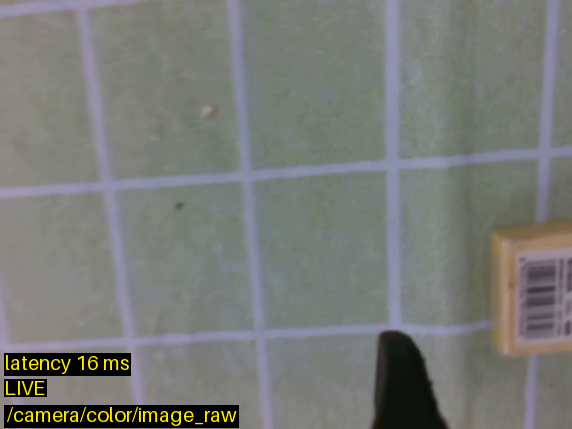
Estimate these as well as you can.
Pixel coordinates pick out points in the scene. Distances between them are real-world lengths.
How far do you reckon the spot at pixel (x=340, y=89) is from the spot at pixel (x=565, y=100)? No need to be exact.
Just about 6 centimetres.
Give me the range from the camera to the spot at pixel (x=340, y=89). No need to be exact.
Estimated at 15 centimetres.
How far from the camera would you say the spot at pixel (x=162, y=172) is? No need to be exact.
Close to 16 centimetres.
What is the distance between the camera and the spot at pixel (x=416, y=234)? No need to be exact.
Approximately 16 centimetres.
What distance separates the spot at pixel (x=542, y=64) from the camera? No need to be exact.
I'd estimate 15 centimetres.
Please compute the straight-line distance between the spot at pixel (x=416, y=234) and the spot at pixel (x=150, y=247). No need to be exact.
That's roughly 8 centimetres.
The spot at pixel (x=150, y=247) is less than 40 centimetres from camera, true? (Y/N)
Y.
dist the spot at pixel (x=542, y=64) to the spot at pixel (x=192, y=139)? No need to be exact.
It's about 10 centimetres.
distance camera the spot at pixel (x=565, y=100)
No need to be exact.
That's 15 centimetres.
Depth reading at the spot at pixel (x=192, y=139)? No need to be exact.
I'd say 16 centimetres.
